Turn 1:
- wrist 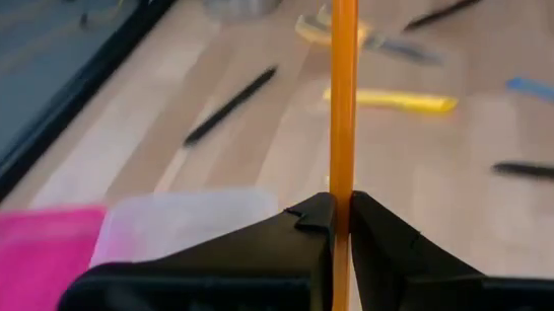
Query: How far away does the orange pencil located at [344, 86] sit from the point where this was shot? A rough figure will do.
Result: Roughly 9 centimetres.
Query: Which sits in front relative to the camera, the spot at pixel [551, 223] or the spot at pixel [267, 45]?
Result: The spot at pixel [551, 223].
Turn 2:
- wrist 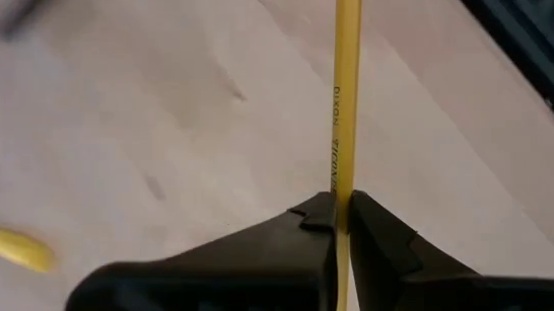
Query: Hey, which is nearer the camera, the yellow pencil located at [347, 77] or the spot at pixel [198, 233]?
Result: The yellow pencil located at [347, 77].
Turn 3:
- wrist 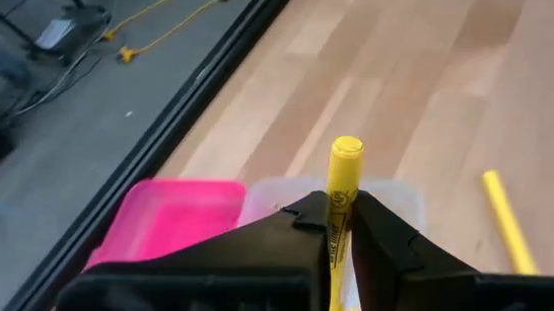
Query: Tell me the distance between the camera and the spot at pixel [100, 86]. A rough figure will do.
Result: Roughly 238 centimetres.
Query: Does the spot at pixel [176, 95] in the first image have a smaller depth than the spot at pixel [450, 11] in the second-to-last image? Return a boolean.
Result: False
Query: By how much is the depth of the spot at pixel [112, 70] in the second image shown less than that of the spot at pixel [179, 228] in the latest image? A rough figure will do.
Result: 7 centimetres.
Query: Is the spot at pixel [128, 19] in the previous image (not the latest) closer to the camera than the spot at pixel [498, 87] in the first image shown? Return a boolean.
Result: True
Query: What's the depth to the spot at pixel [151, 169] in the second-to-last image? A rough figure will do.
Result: Roughly 24 centimetres.
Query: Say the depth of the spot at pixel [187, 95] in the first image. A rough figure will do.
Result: Roughly 40 centimetres.
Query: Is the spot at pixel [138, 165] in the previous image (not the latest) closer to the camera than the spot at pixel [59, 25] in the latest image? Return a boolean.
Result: True
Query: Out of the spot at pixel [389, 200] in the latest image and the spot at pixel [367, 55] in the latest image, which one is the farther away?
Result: The spot at pixel [367, 55] in the latest image.
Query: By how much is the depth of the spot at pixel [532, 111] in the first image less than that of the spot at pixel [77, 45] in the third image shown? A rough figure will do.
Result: 256 centimetres.
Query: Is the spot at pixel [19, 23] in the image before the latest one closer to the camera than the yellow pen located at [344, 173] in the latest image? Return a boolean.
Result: False
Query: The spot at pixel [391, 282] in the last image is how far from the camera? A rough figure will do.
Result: Roughly 7 centimetres.
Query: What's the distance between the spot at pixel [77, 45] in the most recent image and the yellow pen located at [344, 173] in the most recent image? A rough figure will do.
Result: Roughly 340 centimetres.
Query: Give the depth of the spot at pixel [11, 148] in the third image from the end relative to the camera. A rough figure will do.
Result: Roughly 36 centimetres.
